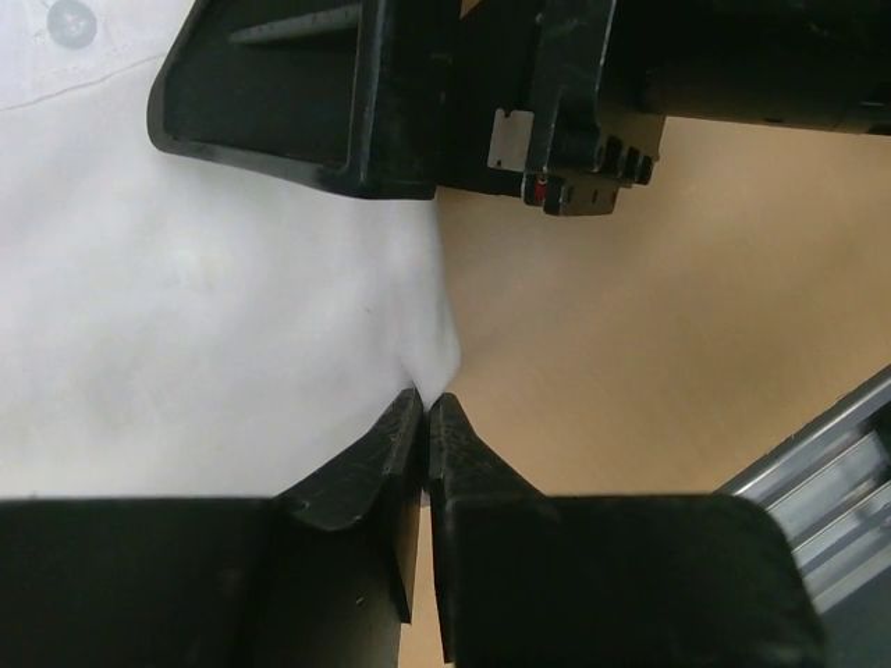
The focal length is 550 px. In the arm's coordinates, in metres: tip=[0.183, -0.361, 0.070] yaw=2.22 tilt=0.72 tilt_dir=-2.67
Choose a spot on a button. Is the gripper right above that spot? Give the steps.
Button: at (73, 24)
Going straight down, the gripper lands at: (411, 360)
Gap right in the picture: about -0.094 m
Gap up in the picture: about 0.104 m
Picture right, in the arm's axes = (cos(yaw), sin(yaw)) = (cos(2.22), sin(2.22)) = (-0.605, 0.797)
Picture up, in the arm's axes = (-sin(yaw), cos(yaw)) = (-0.797, -0.605)
Move = gap right * picture right + gap up * picture up = -0.094 * (-0.605, 0.797) + 0.104 * (-0.797, -0.605) = (-0.026, -0.138) m
Goal = tip + move = (0.183, -0.361) + (-0.026, -0.138) = (0.157, -0.499) m
Distance to move = sqrt((-0.026)^2 + (-0.138)^2) = 0.140 m
Lined up (within 0.02 m)? 0.140 >= 0.02, so no
